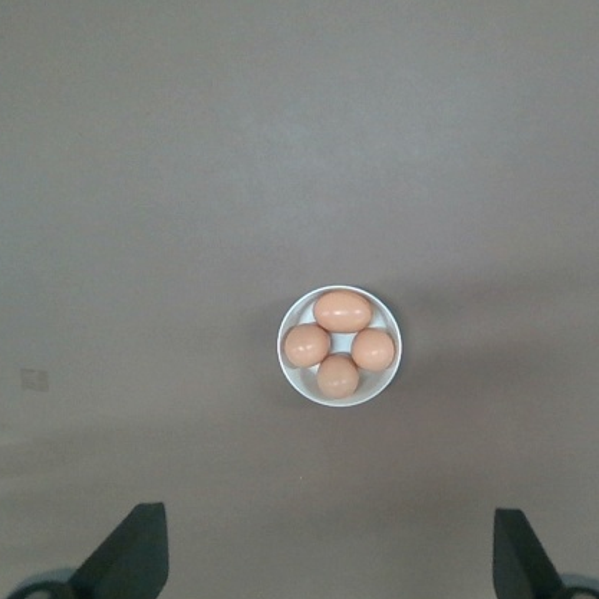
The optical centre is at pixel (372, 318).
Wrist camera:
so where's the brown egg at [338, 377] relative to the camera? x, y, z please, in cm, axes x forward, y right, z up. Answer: (52.8, -3.3, -5.6)
